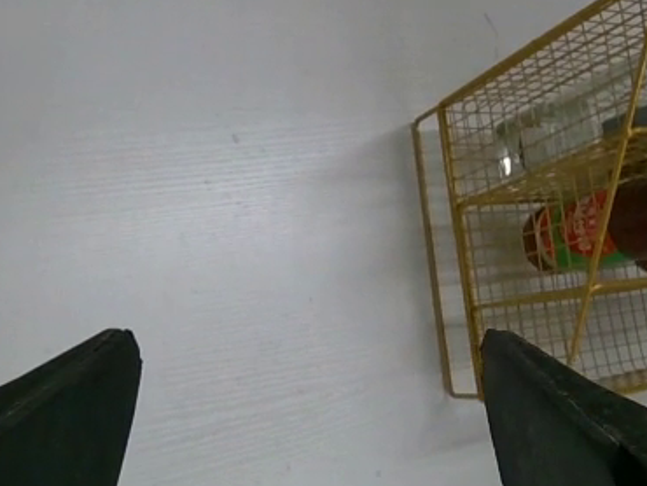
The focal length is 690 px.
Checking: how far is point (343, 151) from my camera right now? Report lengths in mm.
509 millimetres
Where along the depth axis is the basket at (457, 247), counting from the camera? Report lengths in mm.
489 millimetres
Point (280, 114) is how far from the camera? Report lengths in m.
0.494 metres
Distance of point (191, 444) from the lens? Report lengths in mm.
430 millimetres
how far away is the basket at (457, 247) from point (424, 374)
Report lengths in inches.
3.9 inches
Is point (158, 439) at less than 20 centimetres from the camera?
no
